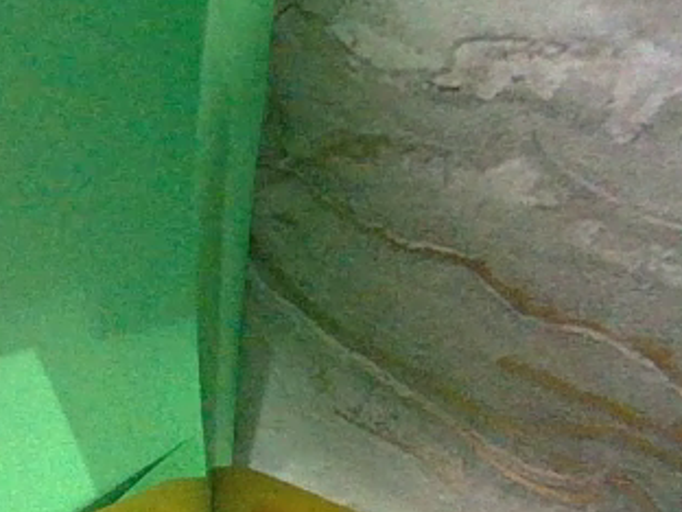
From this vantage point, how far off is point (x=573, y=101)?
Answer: Around 76 millimetres.
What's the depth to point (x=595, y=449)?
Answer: Approximately 91 millimetres.
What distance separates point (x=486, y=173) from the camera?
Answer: 84 millimetres from the camera.
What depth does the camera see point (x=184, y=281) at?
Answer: Roughly 104 millimetres.
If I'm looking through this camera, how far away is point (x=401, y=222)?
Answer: I'd estimate 94 millimetres.
